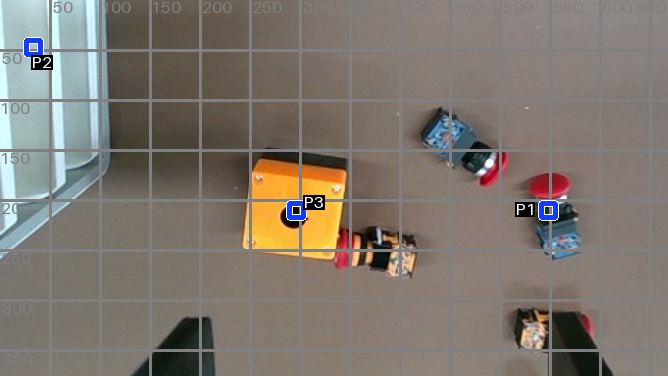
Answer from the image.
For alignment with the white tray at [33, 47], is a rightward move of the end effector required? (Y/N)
N.
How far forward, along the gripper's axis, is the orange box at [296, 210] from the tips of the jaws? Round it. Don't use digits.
Thirty-two centimetres.
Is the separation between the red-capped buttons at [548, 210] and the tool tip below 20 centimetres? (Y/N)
N.
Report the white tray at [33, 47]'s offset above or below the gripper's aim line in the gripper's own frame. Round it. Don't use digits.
Nine centimetres up.
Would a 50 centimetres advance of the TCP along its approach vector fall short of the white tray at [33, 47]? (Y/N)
N.
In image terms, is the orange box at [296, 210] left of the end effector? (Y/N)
Y.
